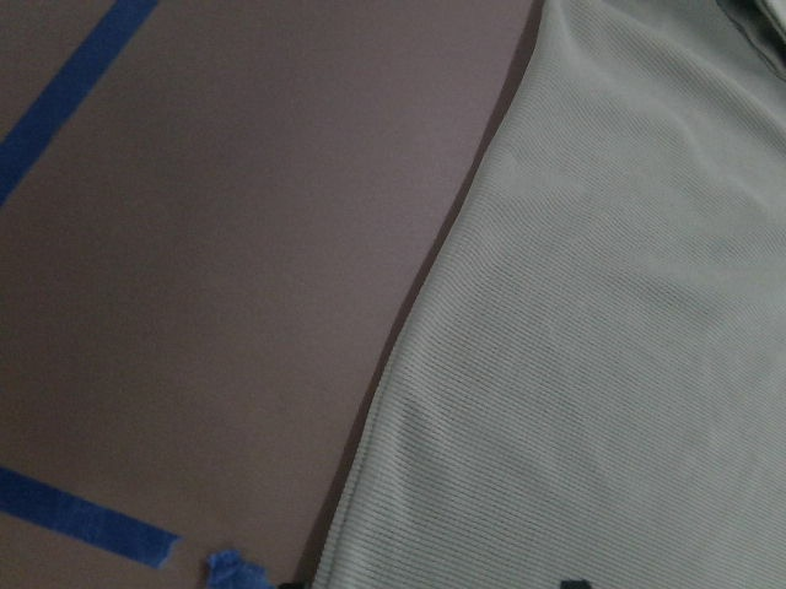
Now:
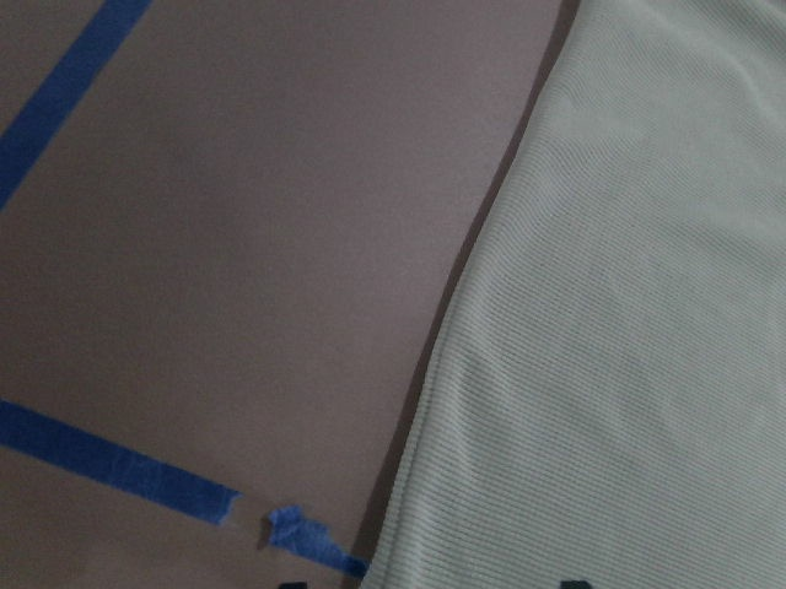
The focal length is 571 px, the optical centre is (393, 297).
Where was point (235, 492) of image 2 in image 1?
[175, 536]
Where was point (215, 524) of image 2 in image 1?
[155, 567]
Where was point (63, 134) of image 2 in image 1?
[20, 194]
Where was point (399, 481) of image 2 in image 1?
[336, 524]
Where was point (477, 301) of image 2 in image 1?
[418, 350]
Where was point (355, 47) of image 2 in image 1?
[308, 108]
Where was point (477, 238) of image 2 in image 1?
[420, 290]
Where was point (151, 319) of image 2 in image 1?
[99, 371]
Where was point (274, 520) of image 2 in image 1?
[212, 564]
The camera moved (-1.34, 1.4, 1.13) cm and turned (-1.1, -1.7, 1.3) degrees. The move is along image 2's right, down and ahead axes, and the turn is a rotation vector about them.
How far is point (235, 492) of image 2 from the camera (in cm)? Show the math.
Match in image 1: (175, 536)
Lens distortion: small
With the camera's turn undone = (175, 536) rotated by (1.1, 1.7, -1.3) degrees = (201, 525)
Disparity in x = 201 − 235 = -34 px
Pixels from centre = 201 − 393 = -192 px
Depth = (focal length × move right − pixels from centre × move ahead) ÷ disparity = (571 × (-1.34) − (-192) × 1.13) ÷ (-34) = (-765.14 − (-216.96)) ÷ (-34) = -548.18 ÷ (-34) = 16.1 cm
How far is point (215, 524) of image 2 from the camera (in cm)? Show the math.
Match in image 1: (155, 567)
Lens distortion: small
With the camera's turn undone = (155, 567) rotated by (1.1, 1.7, -1.3) degrees = (183, 556)
Disparity in x = 183 − 215 = -32 px
Pixels from centre = 183 − 393 = -210 px
Depth = (focal length × move right − pixels from centre × move ahead) ÷ disparity = (571 × (-1.34) − (-210) × 1.13) ÷ (-32) = (-765.14 − (-237.3)) ÷ (-32) = -527.84 ÷ (-32) = 16.5 cm
